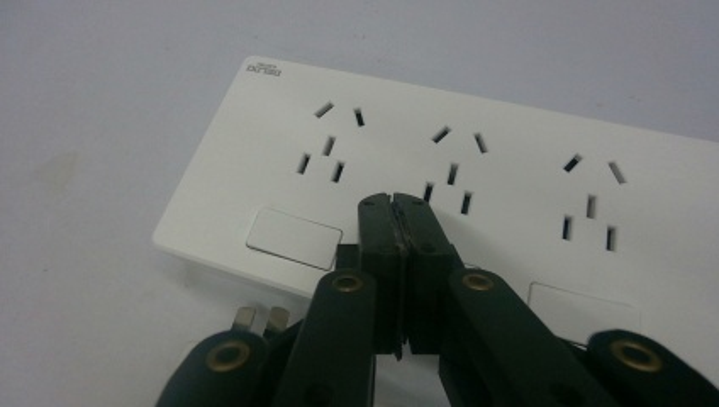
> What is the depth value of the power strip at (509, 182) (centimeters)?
12.1 cm or so.
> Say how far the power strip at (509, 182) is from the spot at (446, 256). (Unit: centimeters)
Roughly 5.9 cm in a straight line.
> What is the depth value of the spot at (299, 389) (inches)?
I'd estimate 2.0 in.
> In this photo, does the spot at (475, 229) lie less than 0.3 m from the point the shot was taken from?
yes
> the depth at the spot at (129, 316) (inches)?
About 5.5 in from the camera.
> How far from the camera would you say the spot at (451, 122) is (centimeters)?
13.2 cm, roughly.
